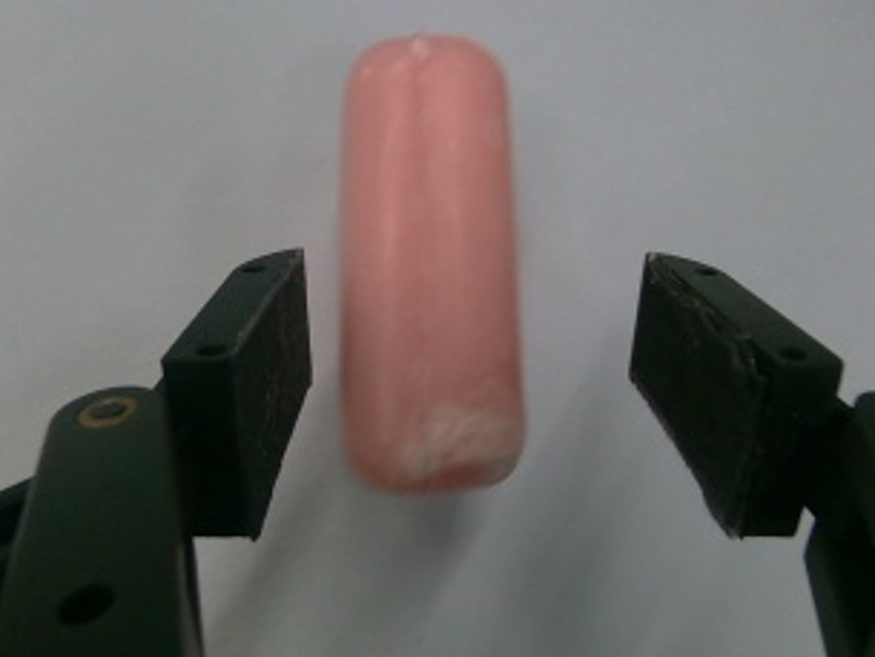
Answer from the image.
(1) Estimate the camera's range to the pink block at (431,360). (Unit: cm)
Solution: 9.4 centimetres
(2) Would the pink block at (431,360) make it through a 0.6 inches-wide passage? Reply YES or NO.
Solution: NO
